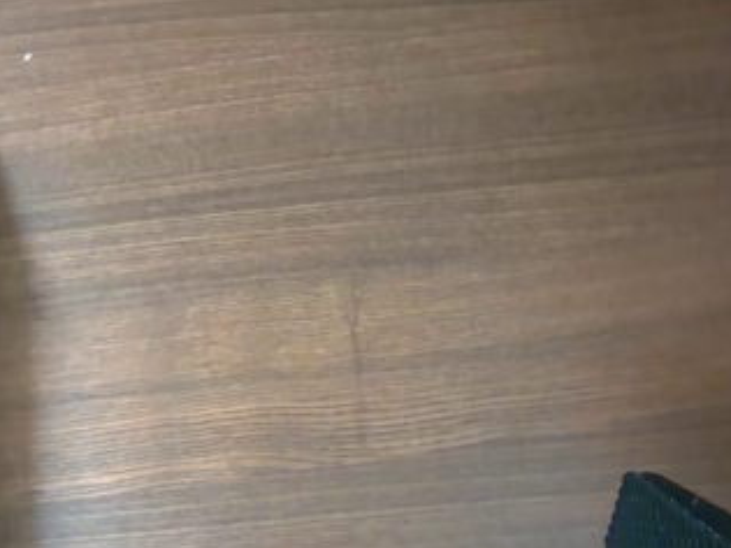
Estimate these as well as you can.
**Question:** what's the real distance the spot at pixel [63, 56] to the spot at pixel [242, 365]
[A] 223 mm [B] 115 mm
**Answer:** A

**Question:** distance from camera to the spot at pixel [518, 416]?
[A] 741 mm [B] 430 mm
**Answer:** B

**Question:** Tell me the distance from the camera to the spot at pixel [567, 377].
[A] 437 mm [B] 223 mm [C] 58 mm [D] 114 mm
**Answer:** A

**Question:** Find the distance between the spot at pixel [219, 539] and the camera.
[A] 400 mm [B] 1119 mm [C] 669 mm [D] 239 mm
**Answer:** A

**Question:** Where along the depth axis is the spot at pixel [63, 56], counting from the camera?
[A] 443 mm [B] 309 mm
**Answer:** A

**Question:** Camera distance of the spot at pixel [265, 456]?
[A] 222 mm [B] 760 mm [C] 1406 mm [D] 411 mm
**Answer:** D

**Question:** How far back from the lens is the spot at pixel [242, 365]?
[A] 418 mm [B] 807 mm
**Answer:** A

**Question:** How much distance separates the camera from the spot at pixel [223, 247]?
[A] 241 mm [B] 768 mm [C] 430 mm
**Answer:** C

